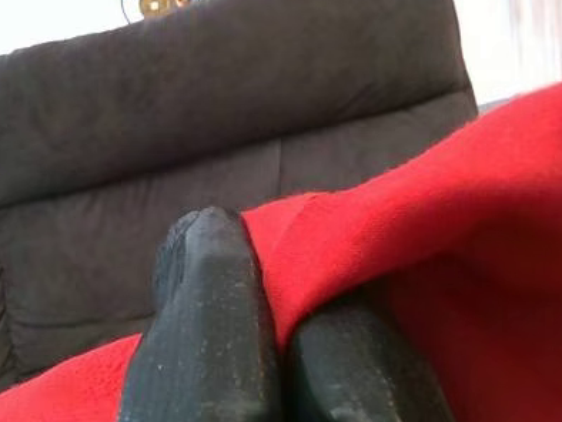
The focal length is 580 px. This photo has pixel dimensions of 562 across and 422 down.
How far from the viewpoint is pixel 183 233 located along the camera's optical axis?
82 millimetres

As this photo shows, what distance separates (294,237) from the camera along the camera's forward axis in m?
0.071

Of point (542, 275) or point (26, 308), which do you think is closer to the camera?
point (542, 275)

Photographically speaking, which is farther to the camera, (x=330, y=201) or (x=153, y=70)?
(x=153, y=70)

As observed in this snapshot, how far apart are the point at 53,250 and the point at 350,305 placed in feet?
2.357

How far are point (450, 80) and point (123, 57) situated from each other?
41.5cm

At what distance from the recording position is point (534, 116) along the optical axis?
0.073m

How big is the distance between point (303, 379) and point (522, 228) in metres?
0.031

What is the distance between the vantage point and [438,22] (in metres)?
0.749

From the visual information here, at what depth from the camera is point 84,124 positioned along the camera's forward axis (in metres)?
0.694

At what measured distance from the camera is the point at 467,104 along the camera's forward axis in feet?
2.554

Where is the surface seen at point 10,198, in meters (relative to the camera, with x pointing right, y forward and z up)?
(-0.352, 0.724, 0.016)

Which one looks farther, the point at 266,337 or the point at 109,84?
the point at 109,84

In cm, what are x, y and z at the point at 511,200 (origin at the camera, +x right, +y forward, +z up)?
(2.5, 6.6, 0.1)

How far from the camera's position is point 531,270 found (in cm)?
7.4

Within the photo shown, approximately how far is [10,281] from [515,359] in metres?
0.748

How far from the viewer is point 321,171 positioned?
72.6 cm

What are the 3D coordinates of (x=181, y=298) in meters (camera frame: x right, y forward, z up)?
(-0.011, 0.064, -0.010)

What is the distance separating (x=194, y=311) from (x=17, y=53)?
78.3cm

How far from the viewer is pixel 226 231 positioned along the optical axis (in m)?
0.076

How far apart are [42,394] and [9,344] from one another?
0.711m
